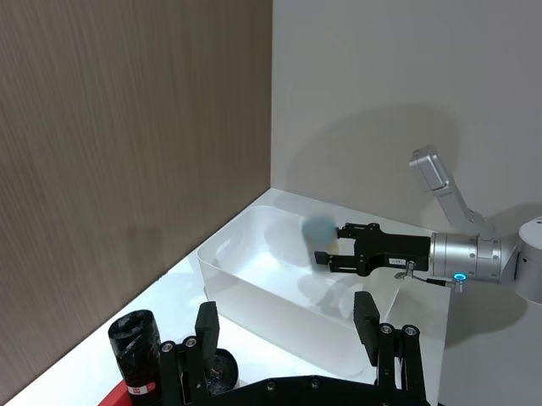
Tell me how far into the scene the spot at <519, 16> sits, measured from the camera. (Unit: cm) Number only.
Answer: 56
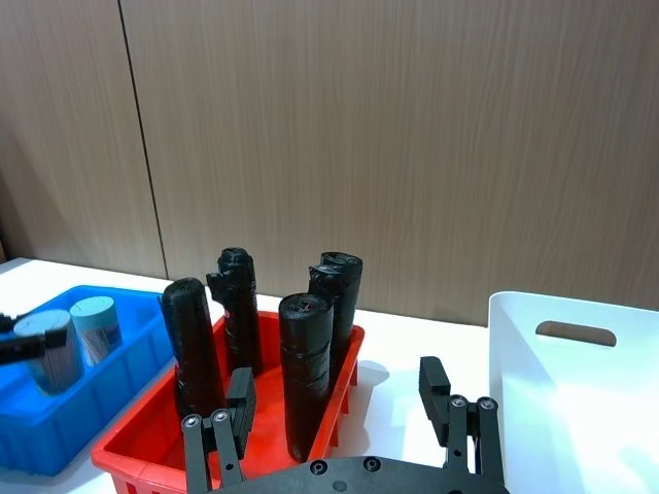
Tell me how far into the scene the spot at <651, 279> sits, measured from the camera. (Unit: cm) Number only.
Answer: 51
